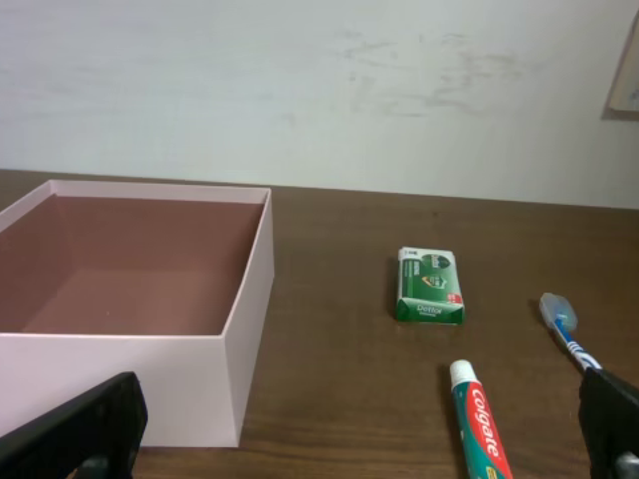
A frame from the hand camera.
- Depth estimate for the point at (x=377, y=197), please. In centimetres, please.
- The depth of the point at (x=377, y=197) is 60.9 cm.
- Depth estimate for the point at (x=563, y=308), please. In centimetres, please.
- The depth of the point at (x=563, y=308) is 37.2 cm.
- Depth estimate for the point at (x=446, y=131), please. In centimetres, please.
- The depth of the point at (x=446, y=131) is 57.6 cm.
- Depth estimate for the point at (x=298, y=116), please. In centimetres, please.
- The depth of the point at (x=298, y=116) is 58.5 cm.
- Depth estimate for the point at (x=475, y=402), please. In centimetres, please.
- The depth of the point at (x=475, y=402) is 27.4 cm.
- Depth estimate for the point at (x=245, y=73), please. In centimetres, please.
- The depth of the point at (x=245, y=73) is 56.4 cm.
